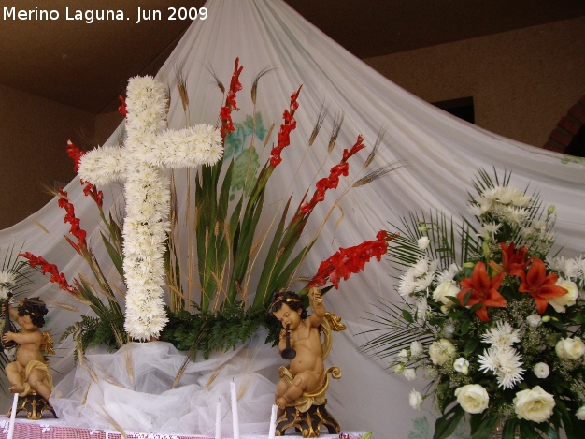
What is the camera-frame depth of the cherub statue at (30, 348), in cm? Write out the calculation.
Edges: (26, 298), (27, 394)
True span across the view ~ 31.2 cm
Span in the image = sqrt((27 - 26)**2 + (394 - 298)**2) = 96 px
Focal length ~ 710 px
Distance = focal length * true span / span in the image = 710 * 31.2 / 96 = 230.8 cm
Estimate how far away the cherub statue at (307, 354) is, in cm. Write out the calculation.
Edges: (310, 289), (316, 437)
True span across the view ~ 37.4 cm
Span in the image = sqrt((316 - 310)**2 + (437 - 289)**2) = 148 px
Distance = focal length * true span / span in the image = 710 * 37.4 / 148 = 179.4 cm
